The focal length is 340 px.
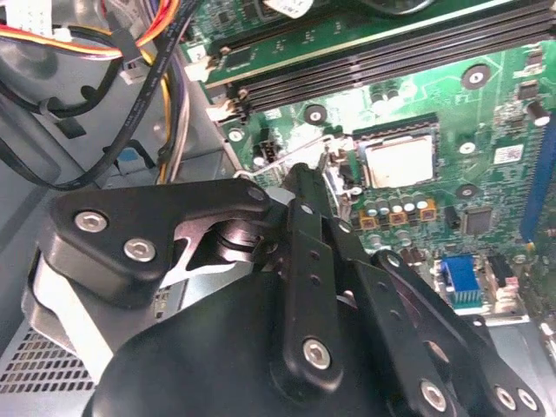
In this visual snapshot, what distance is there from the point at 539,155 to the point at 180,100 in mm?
190

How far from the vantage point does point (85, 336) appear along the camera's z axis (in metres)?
0.068

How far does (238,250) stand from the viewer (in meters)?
0.111

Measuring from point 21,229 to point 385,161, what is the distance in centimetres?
19.9

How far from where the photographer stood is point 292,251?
89 mm

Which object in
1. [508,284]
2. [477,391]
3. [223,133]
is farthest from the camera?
[508,284]

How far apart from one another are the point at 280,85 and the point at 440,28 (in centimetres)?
7.0

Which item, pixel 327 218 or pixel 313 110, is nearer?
pixel 327 218

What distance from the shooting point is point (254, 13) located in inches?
5.59

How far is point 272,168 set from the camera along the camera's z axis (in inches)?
7.95

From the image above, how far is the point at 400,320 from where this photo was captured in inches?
3.24

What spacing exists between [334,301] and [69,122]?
19.6cm

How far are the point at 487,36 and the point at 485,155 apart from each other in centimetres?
7.0

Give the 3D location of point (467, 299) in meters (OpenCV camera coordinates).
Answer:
(0.134, 0.065, 0.239)

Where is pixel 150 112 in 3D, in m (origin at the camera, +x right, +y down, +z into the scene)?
(-0.071, -0.053, 0.192)

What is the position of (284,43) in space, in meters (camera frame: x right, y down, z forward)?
(0.003, -0.062, 0.131)

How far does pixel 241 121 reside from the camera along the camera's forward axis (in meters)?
0.166

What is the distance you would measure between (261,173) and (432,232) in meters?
0.125

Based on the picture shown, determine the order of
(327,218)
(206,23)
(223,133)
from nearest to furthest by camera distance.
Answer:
(327,218), (206,23), (223,133)

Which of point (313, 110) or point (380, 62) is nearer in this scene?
point (380, 62)

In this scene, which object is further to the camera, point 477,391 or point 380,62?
point 380,62

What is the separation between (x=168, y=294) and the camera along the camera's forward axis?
0.466 feet

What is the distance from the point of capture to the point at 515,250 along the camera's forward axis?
24.4 centimetres
